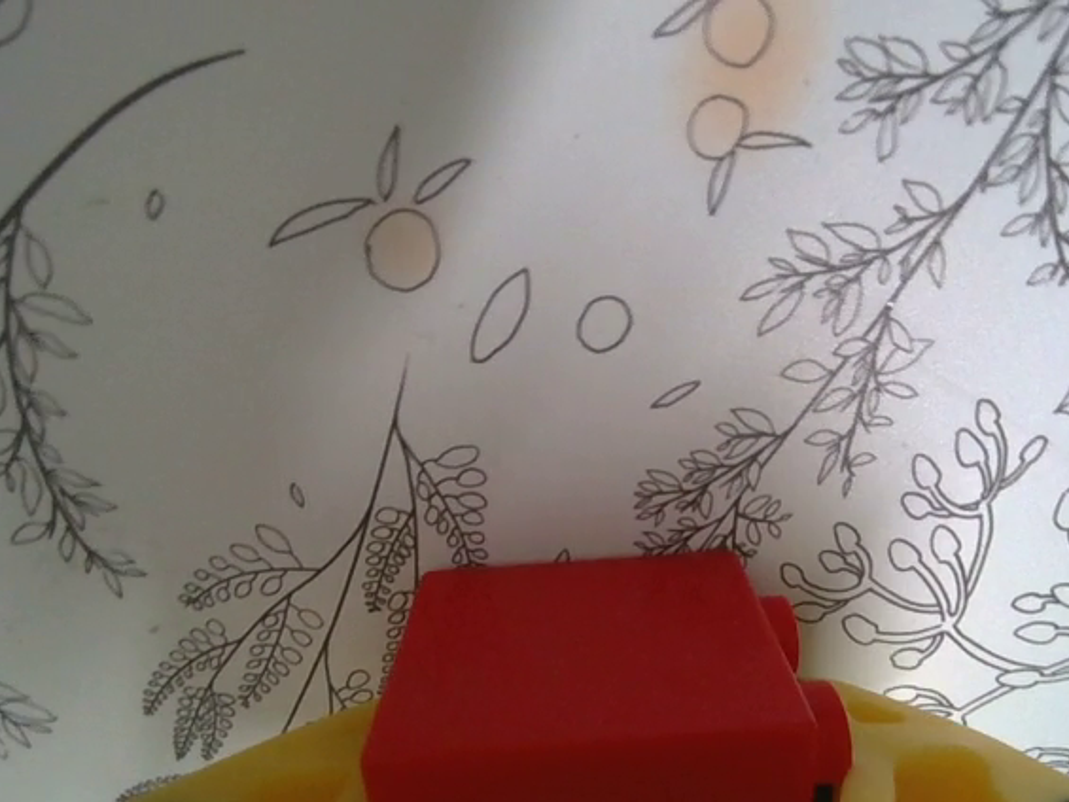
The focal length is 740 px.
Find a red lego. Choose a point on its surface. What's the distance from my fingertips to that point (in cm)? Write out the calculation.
Where the fingertips would meet: pixel (610, 724), depth ~ 9.4 cm
Red lego: pixel (600, 736), depth ~ 6.4 cm
Ahead = object depth - fingertip depth = 6.4 - 9.4 = -3.0 cm
Right of the fingertips ~ -0.1 cm
Down from the fingertips ~ -1.0 cm
Distance = sqrt(ahead**2 + right**2 + down**2) = sqrt((-3.0)**2 + (-0.1)**2 + (-1.0)**2) = 3.2 cm
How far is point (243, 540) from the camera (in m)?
0.089
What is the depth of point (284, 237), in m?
0.077
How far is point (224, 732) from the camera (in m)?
0.098
